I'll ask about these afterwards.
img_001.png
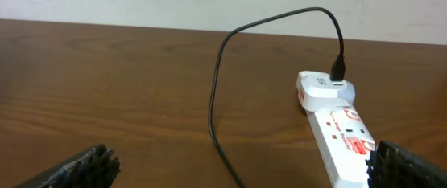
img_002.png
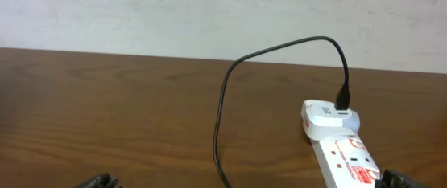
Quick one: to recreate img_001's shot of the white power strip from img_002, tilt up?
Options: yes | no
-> no
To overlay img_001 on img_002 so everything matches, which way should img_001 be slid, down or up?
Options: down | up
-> down
